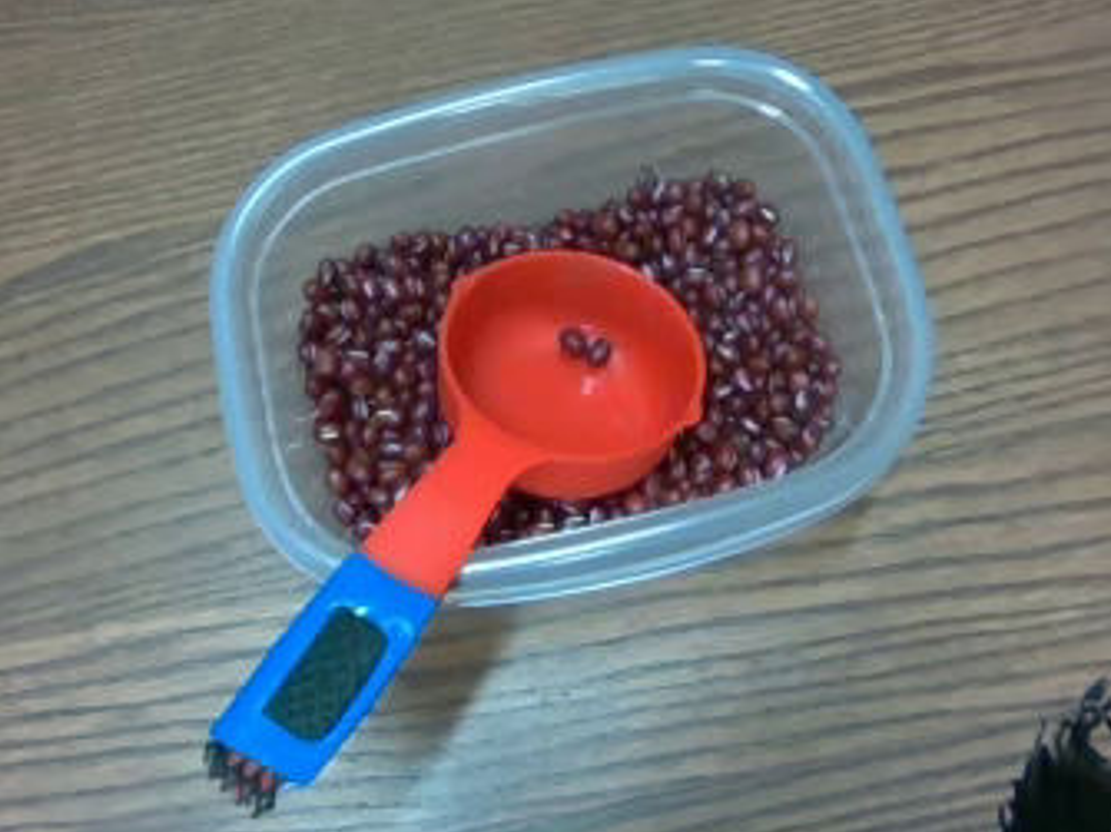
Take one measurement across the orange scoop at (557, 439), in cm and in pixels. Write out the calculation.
Physical size ≈ 5.2 cm
Edge pixels: (442, 399), (649, 471)
Size in the image = sqrt((649 - 442)^2 + (471 - 399)^2) = 219 px
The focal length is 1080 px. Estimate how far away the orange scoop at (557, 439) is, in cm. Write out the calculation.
Depth = focal length * physical size / size in the image = 1080 * 5.2 / 219 = 25.6 cm
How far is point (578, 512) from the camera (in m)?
0.267
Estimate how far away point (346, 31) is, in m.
0.355
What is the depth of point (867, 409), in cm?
24.8
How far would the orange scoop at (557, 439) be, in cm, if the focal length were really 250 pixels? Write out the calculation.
Depth = focal length * physical size / size in the image = 250 * 5.2 / 219 = 5.9 cm
